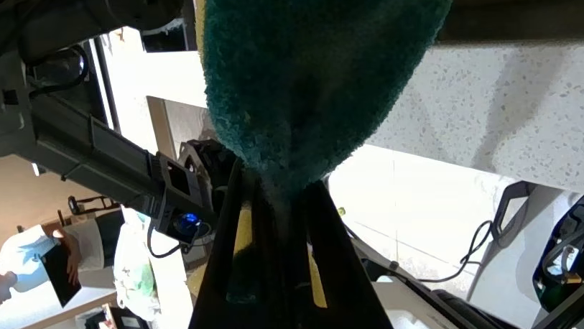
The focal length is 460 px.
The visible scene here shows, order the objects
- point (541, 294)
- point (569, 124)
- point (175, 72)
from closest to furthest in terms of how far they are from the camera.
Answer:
point (569, 124), point (175, 72), point (541, 294)

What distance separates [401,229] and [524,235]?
628 millimetres

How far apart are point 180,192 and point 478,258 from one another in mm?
919

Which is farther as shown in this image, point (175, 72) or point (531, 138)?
point (175, 72)

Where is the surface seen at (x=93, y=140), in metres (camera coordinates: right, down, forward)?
(-0.211, -0.026, 0.469)

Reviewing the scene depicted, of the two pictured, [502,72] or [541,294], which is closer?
[502,72]

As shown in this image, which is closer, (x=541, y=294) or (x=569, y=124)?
(x=569, y=124)

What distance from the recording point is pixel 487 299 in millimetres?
1214

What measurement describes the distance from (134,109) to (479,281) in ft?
3.383

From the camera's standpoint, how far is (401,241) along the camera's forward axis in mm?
1724

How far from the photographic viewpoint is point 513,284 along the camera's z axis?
1.146 m

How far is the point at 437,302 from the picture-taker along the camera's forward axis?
1.846ft

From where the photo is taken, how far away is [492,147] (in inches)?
15.22

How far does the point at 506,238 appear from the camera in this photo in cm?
113.8

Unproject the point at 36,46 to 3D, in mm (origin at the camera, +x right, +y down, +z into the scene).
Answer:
(-224, -104, 381)

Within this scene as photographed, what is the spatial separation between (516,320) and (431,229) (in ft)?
1.498

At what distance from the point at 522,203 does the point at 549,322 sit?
10.80 inches

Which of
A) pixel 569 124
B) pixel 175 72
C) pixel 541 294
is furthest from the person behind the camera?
pixel 541 294

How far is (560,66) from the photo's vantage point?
32.9 centimetres

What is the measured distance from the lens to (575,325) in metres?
0.943

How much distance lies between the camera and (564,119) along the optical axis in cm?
33.5

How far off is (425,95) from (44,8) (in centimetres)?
33.3

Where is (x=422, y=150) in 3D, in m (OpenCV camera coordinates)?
(0.117, -0.013, 0.443)
